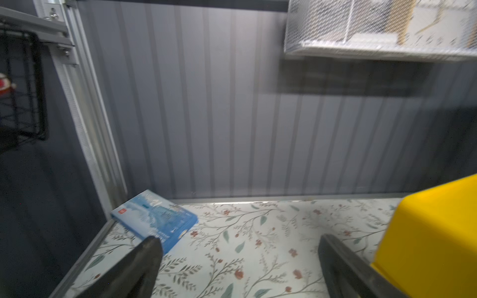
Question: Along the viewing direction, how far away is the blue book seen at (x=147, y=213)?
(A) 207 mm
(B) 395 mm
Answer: (B) 395 mm

